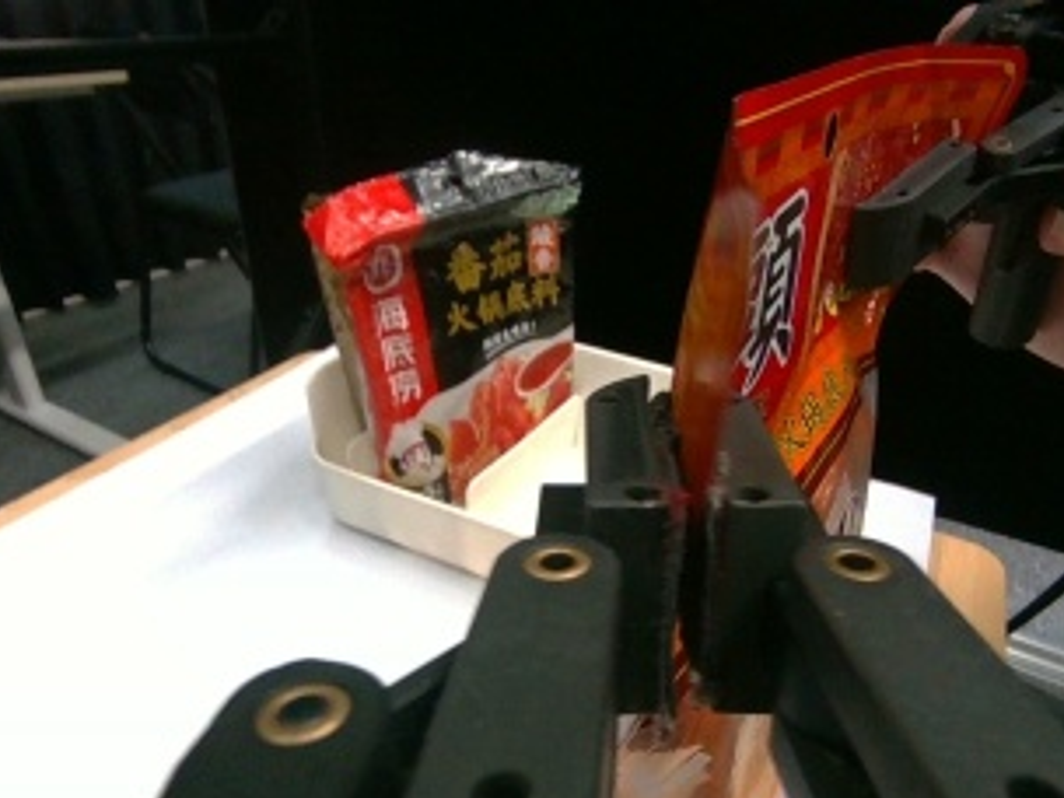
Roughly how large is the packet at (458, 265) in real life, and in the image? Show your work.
Real size ≈ 16.5 cm
Edges: (429, 163), (510, 446)
Size in the image = √((510 − 429)² + (446 − 163)²) = 294 px
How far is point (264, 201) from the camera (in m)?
1.359
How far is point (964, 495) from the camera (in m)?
0.788
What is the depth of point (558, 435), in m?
0.486
